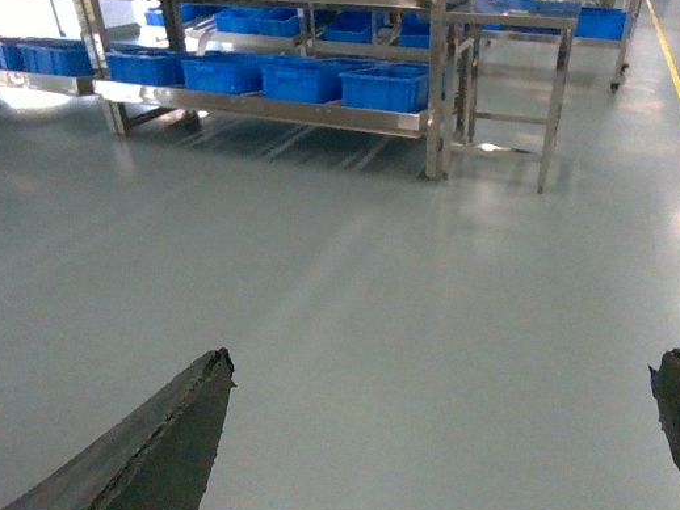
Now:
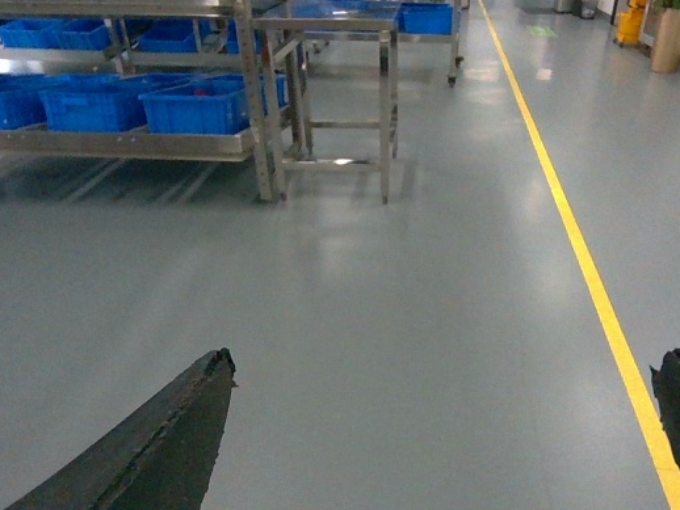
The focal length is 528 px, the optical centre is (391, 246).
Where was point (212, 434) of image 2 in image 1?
on the gripper
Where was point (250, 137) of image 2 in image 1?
[426, 117]
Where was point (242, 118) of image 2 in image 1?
[422, 100]
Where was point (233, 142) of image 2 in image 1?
[412, 120]
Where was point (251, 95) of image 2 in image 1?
[433, 80]
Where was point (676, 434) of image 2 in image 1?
on the gripper
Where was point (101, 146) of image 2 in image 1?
[302, 114]
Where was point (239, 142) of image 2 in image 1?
[417, 121]
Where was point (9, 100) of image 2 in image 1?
[237, 71]
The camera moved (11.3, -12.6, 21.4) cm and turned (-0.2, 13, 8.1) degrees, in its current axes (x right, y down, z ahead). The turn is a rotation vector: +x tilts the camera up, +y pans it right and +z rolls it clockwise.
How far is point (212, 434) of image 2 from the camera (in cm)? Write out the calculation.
In image 1: it moves with the camera, so can't triangulate
Depth ≈ 9.0 cm
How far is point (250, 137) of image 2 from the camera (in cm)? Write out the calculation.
In image 1: (426, 117)
Lens distortion: small
With the camera's turn undone = (426, 117) rotated by (0.2, -13, -8.1) degrees = (287, 118)
Shift in x = 287 − 250 = 37 px
Pixels from centre = 287 − 391 = -104 px
Depth = (focal length × move right − pixels from centre × move ahead) ÷ shift = (528 × 11.3 − (-104) × 21.4) ÷ 37 = (5966.4 − (-2225.6)) ÷ 37 = 8192 ÷ 37 = 221.4 cm
